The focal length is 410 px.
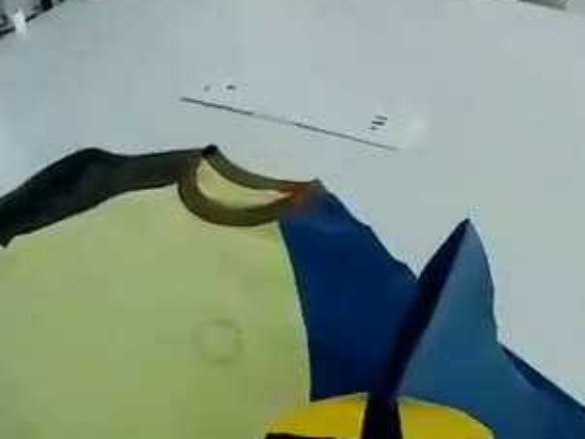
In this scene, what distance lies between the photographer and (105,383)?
23.1 cm

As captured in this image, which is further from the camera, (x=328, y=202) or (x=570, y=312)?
(x=328, y=202)

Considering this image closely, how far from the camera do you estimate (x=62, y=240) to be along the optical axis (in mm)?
331

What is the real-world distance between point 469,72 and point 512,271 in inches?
11.90

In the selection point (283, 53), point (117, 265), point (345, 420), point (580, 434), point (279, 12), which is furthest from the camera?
point (279, 12)

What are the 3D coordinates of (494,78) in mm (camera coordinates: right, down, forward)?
(240, -173, 428)

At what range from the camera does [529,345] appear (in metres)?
0.204

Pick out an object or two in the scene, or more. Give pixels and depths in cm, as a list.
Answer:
- blue sleeve (463, 349): 12.9 cm

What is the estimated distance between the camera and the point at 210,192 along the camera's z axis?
0.339 meters

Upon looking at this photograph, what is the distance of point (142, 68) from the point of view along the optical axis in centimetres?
59.3

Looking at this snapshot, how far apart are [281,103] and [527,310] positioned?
0.328 m

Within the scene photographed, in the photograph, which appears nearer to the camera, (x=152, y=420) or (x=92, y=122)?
(x=152, y=420)

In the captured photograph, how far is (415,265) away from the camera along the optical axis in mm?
262

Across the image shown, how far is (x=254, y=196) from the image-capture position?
0.328m

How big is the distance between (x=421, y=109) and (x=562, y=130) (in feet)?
0.499

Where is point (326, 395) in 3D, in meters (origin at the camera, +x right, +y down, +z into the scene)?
(0.015, 0.095, 0.205)

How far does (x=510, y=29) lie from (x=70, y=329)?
2.282ft

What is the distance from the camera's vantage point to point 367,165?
34.2cm
